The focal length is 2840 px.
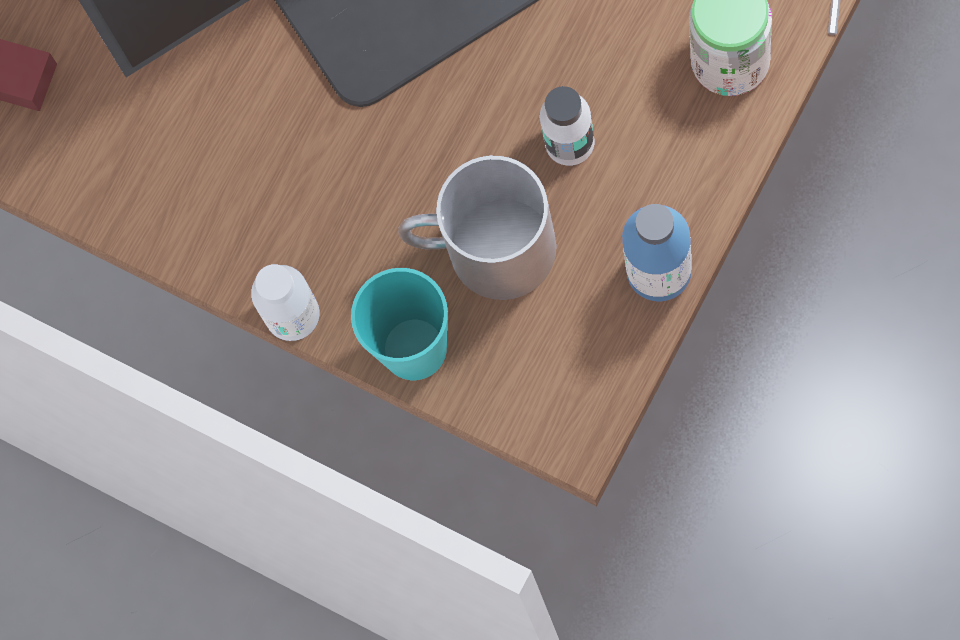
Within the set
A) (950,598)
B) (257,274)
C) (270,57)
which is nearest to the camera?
(257,274)

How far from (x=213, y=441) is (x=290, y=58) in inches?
16.77

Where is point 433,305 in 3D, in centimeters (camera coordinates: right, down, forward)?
(-3.8, -1.2, 232.3)

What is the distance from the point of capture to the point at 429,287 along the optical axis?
228.8 cm

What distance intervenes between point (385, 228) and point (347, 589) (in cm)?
49.7

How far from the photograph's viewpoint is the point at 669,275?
2.299m

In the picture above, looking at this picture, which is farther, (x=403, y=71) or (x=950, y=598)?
(x=950, y=598)

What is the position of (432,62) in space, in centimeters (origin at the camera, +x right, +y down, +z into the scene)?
(-4.1, -22.0, 243.1)

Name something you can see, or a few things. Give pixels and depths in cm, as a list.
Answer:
- bottle (657,252): 226.2 cm

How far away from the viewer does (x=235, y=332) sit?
3.183m

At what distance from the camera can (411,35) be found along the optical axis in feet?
8.000

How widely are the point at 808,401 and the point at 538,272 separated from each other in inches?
32.63

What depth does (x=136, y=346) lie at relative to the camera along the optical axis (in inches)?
125.56

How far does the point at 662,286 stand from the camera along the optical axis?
232.5 cm

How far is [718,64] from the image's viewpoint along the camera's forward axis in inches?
91.90

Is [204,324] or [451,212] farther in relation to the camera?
[204,324]

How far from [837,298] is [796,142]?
18.6 cm

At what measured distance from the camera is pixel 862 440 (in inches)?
121.67
